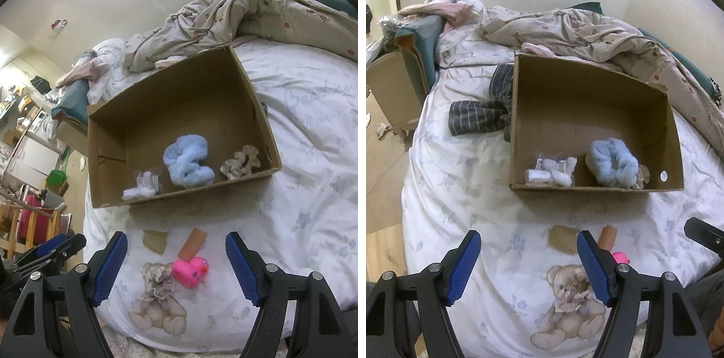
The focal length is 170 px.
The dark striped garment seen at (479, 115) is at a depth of 12.1 inches.
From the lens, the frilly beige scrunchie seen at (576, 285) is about 7.8 inches away.
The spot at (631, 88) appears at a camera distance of 10.1 inches.
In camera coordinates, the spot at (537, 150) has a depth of 11.4 inches.
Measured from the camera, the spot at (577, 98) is 12.2 inches away.
